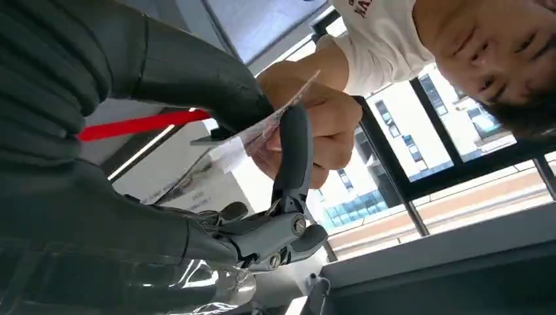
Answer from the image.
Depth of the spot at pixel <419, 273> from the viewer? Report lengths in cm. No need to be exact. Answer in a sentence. In this image, the depth of the spot at pixel <419, 273> is roughly 309 centimetres.
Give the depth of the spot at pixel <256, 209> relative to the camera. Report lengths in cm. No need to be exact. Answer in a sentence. Along the camera's viewing axis, the spot at pixel <256, 209> is 338 centimetres out.
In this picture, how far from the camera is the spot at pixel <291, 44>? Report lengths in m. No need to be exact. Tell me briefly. The spot at pixel <291, 44> sits 3.55 metres from the camera.
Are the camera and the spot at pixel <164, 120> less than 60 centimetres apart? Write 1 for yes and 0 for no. 0
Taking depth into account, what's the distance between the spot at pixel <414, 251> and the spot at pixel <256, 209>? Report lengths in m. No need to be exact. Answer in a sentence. As the crow flies, the spot at pixel <414, 251> to the spot at pixel <256, 209> is 1.84 metres.
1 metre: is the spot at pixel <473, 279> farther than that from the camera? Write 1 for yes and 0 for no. 1
